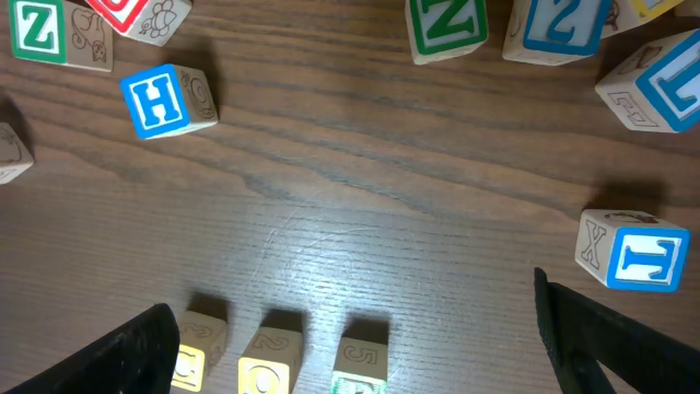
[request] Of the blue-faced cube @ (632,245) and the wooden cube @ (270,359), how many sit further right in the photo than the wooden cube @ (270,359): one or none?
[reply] one
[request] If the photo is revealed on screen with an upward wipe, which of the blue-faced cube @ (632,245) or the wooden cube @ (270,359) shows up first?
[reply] the wooden cube
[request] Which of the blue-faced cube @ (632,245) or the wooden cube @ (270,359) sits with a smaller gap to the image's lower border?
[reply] the wooden cube
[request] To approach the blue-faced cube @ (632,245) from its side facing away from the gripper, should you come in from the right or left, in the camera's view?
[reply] right
